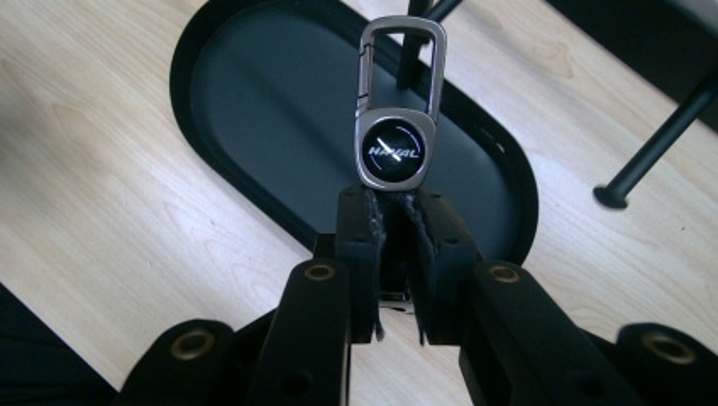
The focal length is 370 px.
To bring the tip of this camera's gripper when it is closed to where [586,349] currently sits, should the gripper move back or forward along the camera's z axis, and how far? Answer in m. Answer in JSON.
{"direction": "back", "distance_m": 0.059}

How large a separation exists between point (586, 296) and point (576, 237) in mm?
46

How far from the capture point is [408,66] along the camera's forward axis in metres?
0.254

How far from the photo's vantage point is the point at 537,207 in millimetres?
251

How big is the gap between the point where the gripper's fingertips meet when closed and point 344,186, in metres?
0.177

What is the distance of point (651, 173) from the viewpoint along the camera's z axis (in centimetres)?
27.9

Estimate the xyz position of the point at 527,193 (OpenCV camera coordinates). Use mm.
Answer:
(122, -7, 266)

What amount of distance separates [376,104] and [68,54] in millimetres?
258

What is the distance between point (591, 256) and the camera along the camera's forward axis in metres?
0.279

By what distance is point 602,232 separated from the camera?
27.9 centimetres

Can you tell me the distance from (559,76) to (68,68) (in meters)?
0.396

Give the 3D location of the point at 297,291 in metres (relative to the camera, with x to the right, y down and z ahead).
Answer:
(-0.011, 0.016, 0.067)

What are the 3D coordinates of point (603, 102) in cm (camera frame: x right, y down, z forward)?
(19.0, -7.8, 28.2)

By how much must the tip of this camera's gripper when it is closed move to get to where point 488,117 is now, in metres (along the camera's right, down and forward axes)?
(0.083, -0.067, 0.148)

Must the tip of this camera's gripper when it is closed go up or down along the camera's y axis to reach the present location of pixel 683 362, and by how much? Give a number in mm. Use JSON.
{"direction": "down", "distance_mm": 17}

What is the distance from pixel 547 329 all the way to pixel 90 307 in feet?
1.143

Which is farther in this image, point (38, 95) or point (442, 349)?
point (38, 95)

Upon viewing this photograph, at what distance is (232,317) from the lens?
0.289 meters

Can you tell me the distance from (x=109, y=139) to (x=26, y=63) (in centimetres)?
9.6

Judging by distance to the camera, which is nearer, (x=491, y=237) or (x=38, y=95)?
(x=491, y=237)

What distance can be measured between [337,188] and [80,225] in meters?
0.213

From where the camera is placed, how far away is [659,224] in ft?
0.912

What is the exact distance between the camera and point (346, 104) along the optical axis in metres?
0.287

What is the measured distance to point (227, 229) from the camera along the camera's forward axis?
29.2 centimetres
